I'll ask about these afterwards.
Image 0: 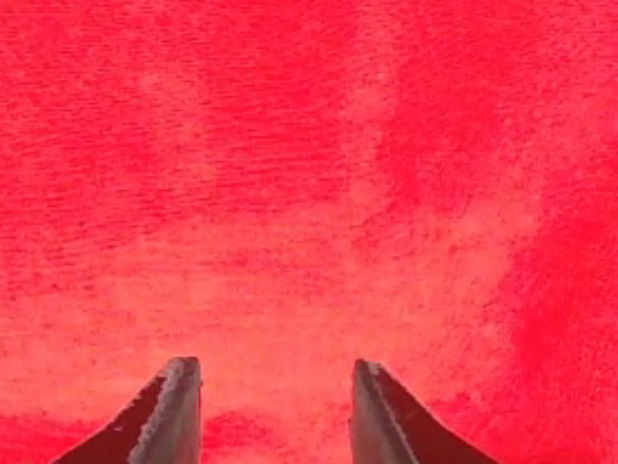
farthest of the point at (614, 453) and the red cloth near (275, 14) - The point at (614, 453)
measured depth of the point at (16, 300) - 18.3 centimetres
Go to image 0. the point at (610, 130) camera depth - 18.0 centimetres
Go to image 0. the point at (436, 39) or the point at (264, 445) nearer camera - The point at (436, 39)
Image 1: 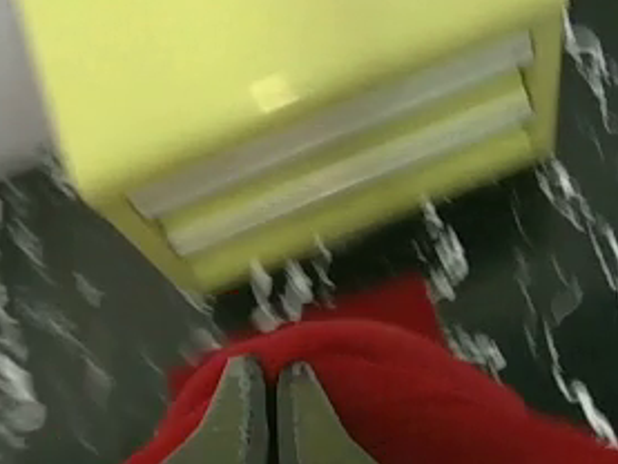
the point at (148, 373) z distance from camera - 61.3 centimetres
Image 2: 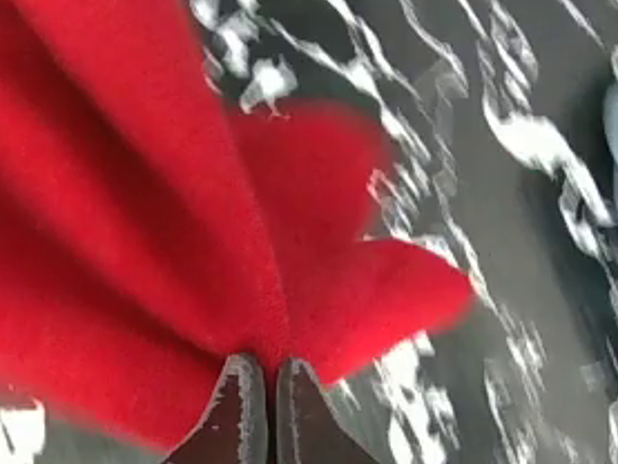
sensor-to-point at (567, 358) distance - 34.1 centimetres
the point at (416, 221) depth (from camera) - 33.1 centimetres
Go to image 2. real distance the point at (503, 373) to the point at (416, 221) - 6.8 centimetres
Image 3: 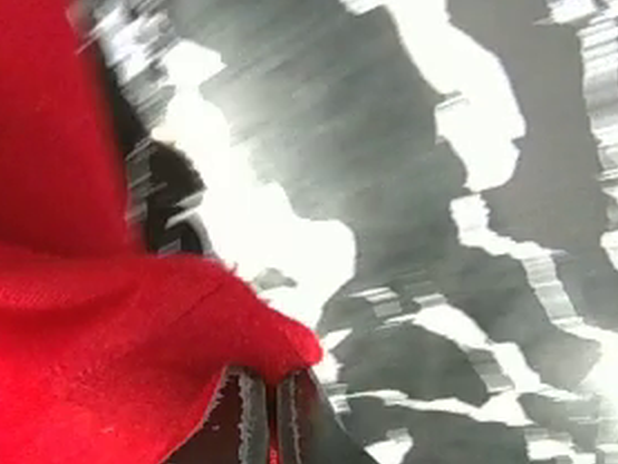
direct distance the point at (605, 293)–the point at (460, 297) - 4.1 centimetres
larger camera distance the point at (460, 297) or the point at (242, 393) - The point at (460, 297)
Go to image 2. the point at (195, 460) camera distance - 9.7 centimetres
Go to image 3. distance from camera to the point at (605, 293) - 22.2 centimetres
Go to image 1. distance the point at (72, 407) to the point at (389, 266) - 24.6 centimetres
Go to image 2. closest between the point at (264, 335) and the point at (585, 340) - The point at (264, 335)
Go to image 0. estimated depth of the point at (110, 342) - 19.2 centimetres
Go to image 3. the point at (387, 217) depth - 19.5 centimetres
